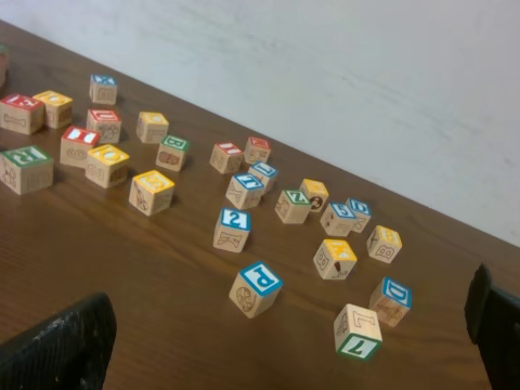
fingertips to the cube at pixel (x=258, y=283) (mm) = 201
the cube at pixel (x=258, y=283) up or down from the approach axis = down
